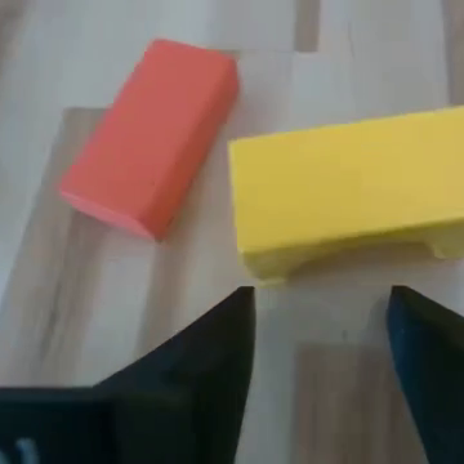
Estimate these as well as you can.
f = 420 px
Q: Filling the blank in 'the red bar block at x=152, y=134 is to the ___ of the yellow arch block at x=367, y=188', which word makes it true, right or left?
A: Left
Q: If someone at the camera is told to take the rightmost of the two, which do they pick, the red bar block at x=152, y=134 or the yellow arch block at x=367, y=188?
A: The yellow arch block
